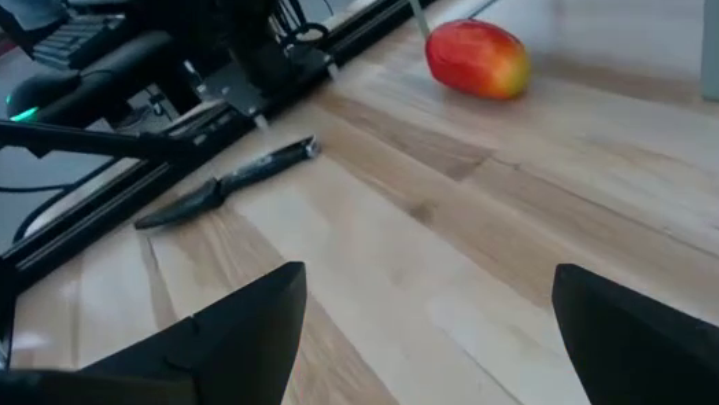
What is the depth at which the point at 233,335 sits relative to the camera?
2.78 inches

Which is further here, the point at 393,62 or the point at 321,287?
the point at 393,62

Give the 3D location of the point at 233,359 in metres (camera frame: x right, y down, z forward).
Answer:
(-0.019, 0.024, 0.070)

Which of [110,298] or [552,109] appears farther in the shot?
[110,298]

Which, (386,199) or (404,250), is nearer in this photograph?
(404,250)

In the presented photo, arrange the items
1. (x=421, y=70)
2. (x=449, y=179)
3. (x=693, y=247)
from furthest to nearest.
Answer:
(x=421, y=70), (x=449, y=179), (x=693, y=247)

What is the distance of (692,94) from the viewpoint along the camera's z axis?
29.0cm

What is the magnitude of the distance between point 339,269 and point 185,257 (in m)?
0.164

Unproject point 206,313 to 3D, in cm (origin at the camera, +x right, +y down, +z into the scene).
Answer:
(-2.6, 1.9, 7.8)

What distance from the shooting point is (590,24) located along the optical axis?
0.400 meters

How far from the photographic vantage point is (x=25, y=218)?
55.0cm

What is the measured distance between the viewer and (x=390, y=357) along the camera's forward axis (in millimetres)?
247

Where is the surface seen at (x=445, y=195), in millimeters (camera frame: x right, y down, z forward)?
(63, -5, 321)

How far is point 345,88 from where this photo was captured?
51.1 centimetres

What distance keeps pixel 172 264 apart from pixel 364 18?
1.313 feet

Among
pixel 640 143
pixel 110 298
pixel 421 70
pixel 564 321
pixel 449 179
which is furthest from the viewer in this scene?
pixel 421 70

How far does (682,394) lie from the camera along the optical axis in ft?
0.205

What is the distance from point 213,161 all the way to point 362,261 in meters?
0.279

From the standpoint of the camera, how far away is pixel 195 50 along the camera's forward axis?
866 mm

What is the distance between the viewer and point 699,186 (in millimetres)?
239

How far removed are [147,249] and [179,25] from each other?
22.07 inches

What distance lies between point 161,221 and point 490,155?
1.028ft

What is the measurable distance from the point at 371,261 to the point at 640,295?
228 millimetres
